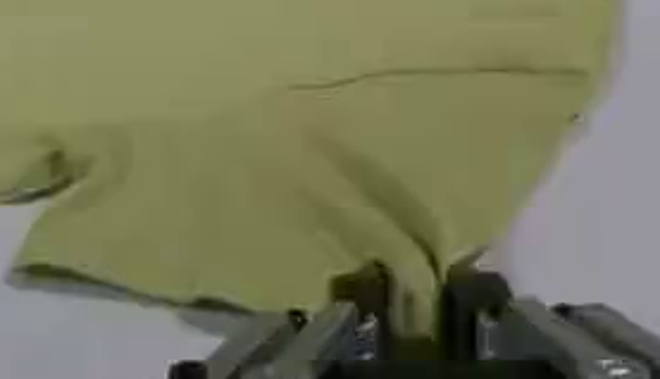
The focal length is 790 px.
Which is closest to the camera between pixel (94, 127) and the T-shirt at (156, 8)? pixel (94, 127)
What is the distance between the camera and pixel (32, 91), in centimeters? ~33 centimeters
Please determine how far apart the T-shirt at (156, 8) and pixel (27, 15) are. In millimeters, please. ~63 millimeters
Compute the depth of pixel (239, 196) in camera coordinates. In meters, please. ~0.27 meters
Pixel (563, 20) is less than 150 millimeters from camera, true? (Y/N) N
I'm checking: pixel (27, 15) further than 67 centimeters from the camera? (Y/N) N
